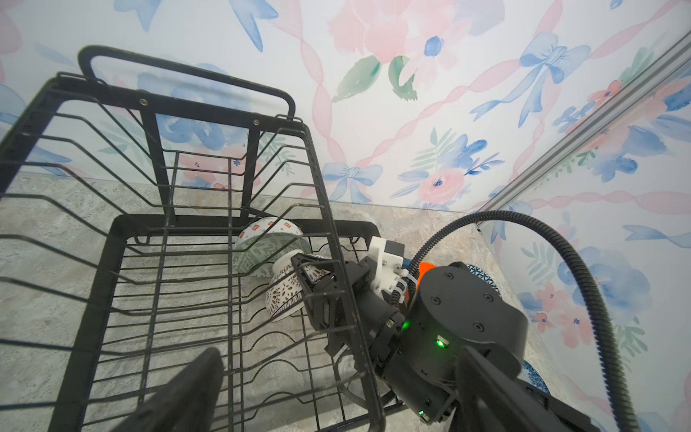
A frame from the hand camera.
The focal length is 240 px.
The estimated depth of the brown-latticed white ceramic bowl at column 284, row 299 from the camera is 283 millimetres.
The actual distance between the rack at column 112, row 239 and the grey-green patterned ceramic bowl at column 257, row 256 is close to 180 millimetres.
Measured from the camera, the spot at pixel column 133, row 256 is 342 millimetres away.
The camera is separated from the grey-green patterned ceramic bowl at column 257, row 256 by 392 millimetres.
